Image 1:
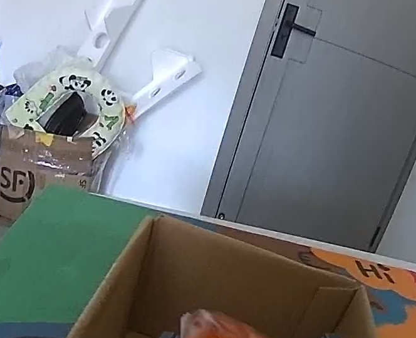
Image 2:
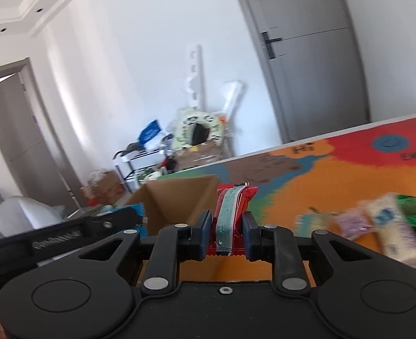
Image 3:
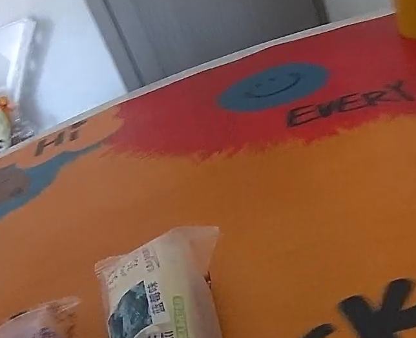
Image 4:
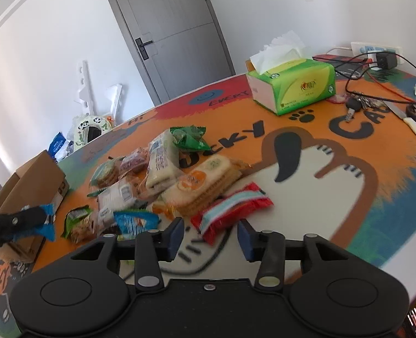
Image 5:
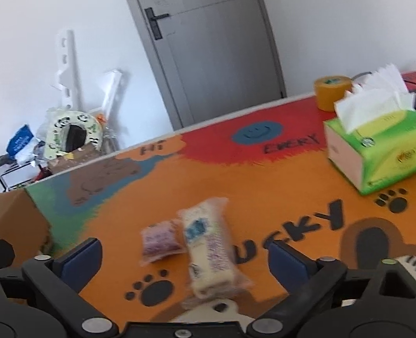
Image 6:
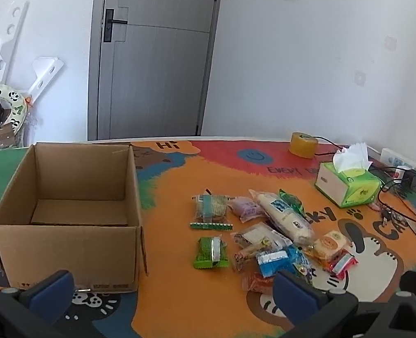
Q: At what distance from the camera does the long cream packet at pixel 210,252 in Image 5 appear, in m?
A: Around 0.25 m
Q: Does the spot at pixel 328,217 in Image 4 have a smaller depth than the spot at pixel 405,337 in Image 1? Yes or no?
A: Yes
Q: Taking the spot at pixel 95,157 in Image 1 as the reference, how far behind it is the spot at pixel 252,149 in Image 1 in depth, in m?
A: Around 0.31 m
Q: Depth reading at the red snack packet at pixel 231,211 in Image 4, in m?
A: Around 0.17 m
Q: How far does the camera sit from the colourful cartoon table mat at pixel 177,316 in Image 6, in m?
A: Around 0.30 m
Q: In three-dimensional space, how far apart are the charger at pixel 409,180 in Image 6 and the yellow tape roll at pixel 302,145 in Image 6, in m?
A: Around 0.35 m
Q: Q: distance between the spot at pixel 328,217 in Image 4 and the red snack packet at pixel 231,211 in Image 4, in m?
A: Around 0.08 m
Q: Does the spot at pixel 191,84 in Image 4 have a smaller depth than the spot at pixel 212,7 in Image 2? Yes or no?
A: No
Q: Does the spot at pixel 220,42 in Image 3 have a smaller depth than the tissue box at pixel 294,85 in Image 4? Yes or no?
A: No
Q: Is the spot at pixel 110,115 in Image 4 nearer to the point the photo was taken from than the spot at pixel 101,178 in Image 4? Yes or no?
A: No
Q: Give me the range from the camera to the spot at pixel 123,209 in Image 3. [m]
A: Around 0.30 m
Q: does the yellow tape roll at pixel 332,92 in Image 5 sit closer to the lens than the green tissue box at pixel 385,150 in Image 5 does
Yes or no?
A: No
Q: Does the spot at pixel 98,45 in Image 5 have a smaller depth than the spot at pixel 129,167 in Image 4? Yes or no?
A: No
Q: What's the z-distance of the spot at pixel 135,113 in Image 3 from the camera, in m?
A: Around 0.45 m
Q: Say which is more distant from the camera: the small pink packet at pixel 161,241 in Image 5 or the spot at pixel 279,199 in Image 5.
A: The spot at pixel 279,199 in Image 5
